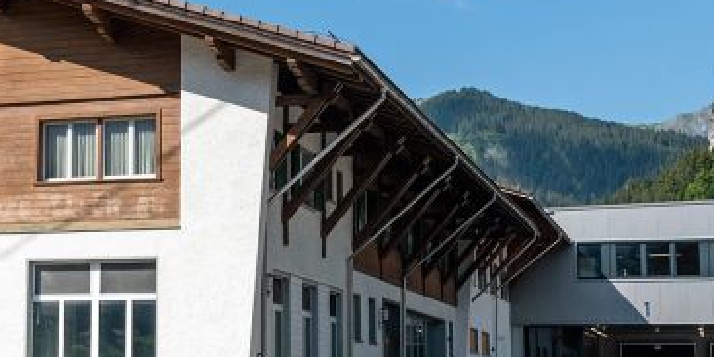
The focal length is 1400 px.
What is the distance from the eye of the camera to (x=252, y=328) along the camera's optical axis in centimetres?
2338

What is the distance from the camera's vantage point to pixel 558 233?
53057 mm

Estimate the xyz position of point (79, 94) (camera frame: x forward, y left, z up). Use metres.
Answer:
(24.61, 4.95, 1.51)

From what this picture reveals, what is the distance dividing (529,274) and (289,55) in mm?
36981

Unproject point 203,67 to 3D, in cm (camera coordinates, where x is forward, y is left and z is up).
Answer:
(2414, 265, 193)

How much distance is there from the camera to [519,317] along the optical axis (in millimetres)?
58511

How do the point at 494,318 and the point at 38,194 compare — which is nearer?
the point at 38,194

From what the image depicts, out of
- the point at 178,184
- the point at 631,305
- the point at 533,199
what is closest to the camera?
the point at 178,184

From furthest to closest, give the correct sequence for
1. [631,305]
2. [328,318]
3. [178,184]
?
1. [631,305]
2. [328,318]
3. [178,184]

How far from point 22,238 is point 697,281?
37675 mm

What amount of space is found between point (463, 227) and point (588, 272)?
21489 millimetres

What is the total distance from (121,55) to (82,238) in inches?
131

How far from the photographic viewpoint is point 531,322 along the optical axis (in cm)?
5856

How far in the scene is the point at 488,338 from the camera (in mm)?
49744

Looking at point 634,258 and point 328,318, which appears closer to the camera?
point 328,318

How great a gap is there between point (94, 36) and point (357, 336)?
981cm

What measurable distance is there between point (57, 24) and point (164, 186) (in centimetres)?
370

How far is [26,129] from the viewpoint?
24727 millimetres

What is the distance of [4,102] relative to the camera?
81.7 ft

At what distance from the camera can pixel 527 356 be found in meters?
59.0

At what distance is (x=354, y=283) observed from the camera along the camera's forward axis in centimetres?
3044

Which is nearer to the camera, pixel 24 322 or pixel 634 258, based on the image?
pixel 24 322

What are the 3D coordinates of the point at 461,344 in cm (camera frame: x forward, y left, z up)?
(4391, -320, -515)
